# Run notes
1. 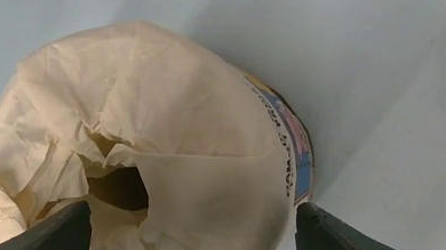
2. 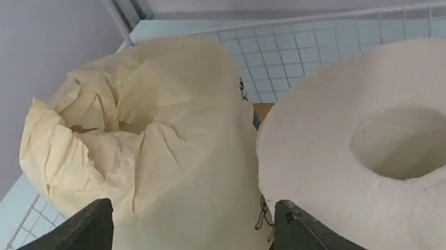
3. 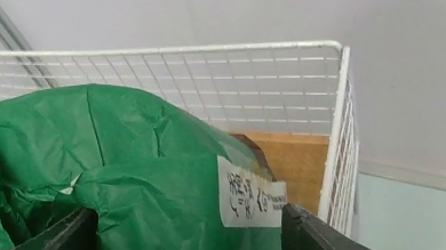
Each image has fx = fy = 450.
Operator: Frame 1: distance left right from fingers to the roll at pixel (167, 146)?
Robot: About 7 millimeters left, I think.
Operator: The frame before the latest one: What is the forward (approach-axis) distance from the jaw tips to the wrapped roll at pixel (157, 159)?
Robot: Roughly 34 millimeters.
